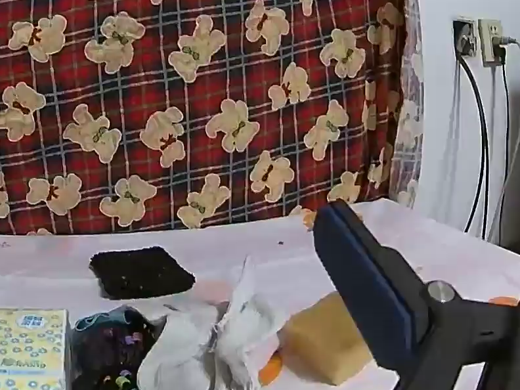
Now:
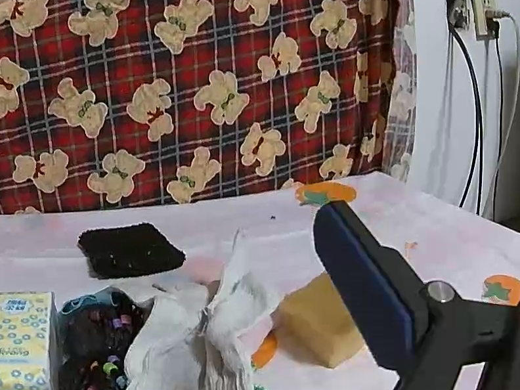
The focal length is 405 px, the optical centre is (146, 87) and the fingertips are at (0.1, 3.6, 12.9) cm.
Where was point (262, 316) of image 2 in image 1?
[270, 334]
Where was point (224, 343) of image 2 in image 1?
[232, 358]
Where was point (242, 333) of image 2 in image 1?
[250, 349]
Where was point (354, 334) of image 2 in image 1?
[359, 349]
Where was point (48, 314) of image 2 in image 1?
[63, 330]
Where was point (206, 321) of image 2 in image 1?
[216, 338]
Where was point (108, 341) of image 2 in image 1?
[120, 357]
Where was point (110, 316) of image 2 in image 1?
[123, 333]
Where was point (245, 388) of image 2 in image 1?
out of view
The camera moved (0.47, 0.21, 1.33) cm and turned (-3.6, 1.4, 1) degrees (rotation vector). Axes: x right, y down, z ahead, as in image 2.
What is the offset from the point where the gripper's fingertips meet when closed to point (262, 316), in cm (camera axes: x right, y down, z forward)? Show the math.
Match in image 1: (270, 334)
Lens distortion: too large to triangulate
Depth ≈ 17.7 cm
Right of the camera ≈ 6.0 cm
Down from the camera ≈ 11.7 cm
Offset = (right, down, depth) - fingertips = (6.0, 11.7, 17.7) - (0.1, 3.6, 12.9) = (5.9, 8.1, 4.8) cm
Between the fingers? no
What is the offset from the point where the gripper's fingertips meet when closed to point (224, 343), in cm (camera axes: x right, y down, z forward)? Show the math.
Match in image 1: (232, 358)
Lens distortion: too large to triangulate
Depth ≈ 16.3 cm
Right of the camera ≈ 3.7 cm
Down from the camera ≈ 12.3 cm
Offset = (right, down, depth) - fingertips = (3.7, 12.3, 16.3) - (0.1, 3.6, 12.9) = (3.6, 8.7, 3.4) cm
Between the fingers? no
